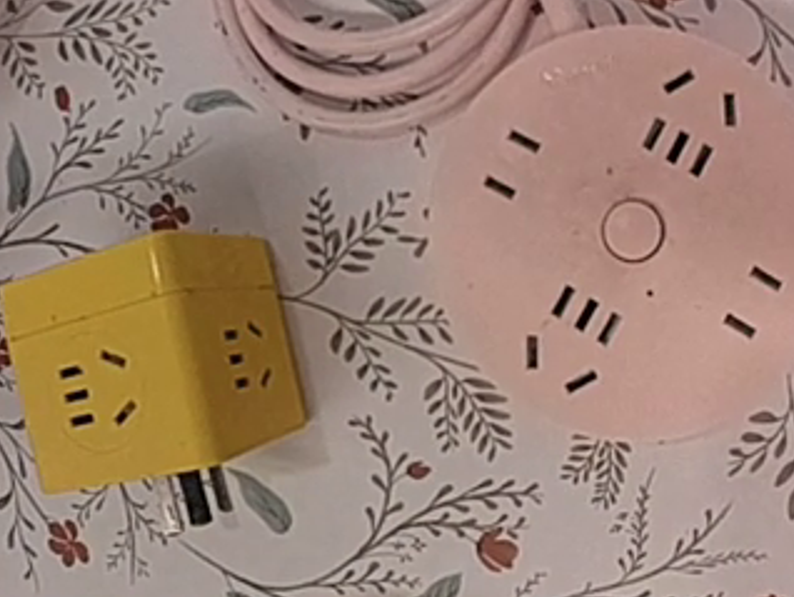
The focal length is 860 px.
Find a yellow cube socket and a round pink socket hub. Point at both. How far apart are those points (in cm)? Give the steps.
Yellow cube socket: at (151, 353), depth: about 20.1 cm
Round pink socket hub: at (632, 203), depth: about 19.0 cm
Difference across the image: about 11.9 cm
Depth difference = 20.1 - 19.0 = 1.1 cm
Total distance = sqrt(difference across the image^2 + depth difference^2) = sqrt(11.9^2 + 1.1^2) = 12.0 cm
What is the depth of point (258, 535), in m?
0.263
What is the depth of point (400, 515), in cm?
24.7
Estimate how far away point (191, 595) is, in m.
0.274
